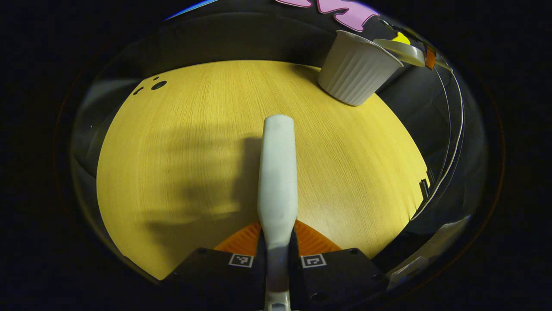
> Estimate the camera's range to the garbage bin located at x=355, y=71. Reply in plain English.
About 21.1 cm.
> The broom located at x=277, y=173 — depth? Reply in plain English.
The camera is 11.3 cm from the broom located at x=277, y=173.
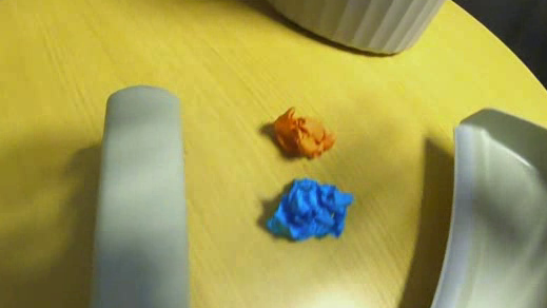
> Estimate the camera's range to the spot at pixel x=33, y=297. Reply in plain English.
About 12.1 cm.
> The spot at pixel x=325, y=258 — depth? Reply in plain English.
The camera is 18.1 cm from the spot at pixel x=325, y=258.
